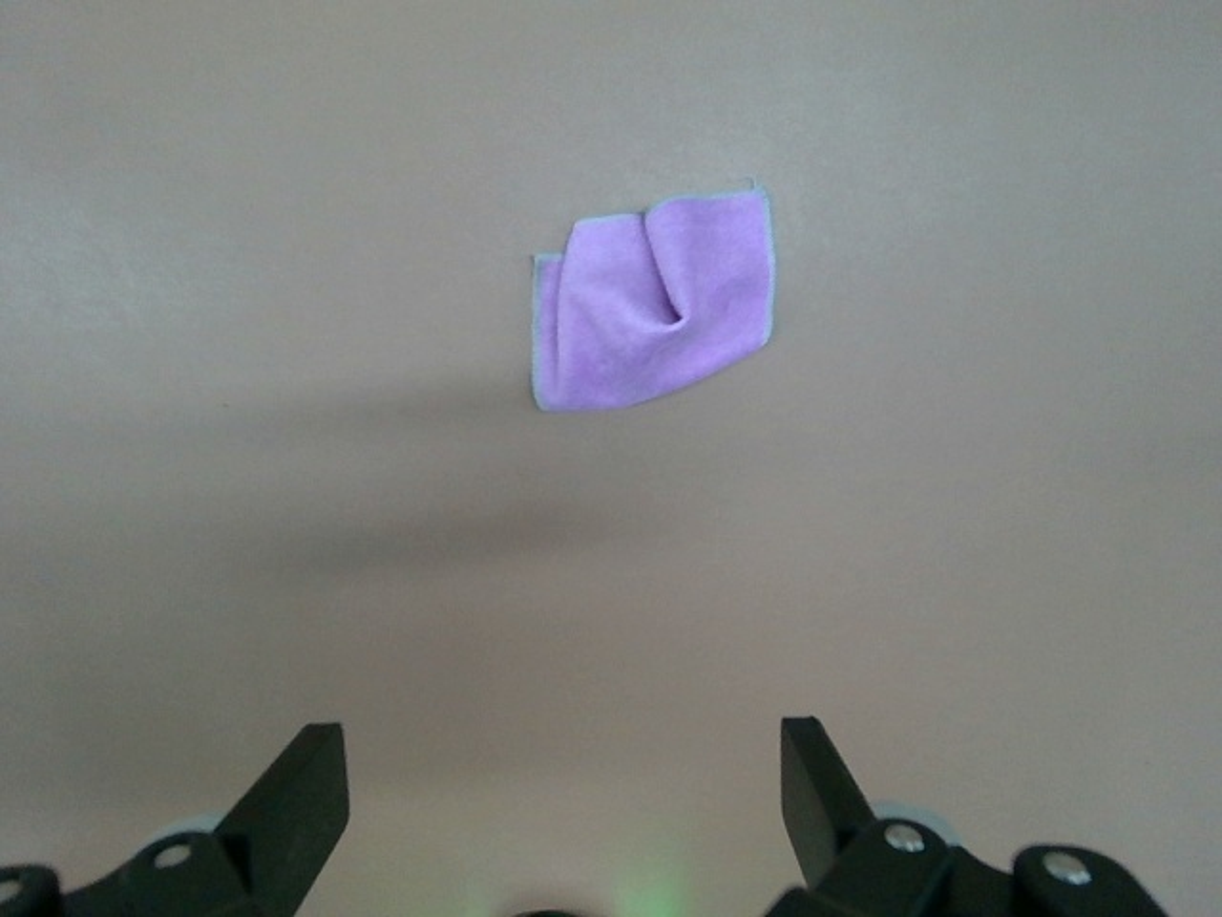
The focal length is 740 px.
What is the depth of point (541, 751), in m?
0.637
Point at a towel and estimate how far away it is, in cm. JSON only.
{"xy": [655, 297], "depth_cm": 52.2}
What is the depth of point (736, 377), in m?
0.560
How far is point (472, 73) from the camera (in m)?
0.506
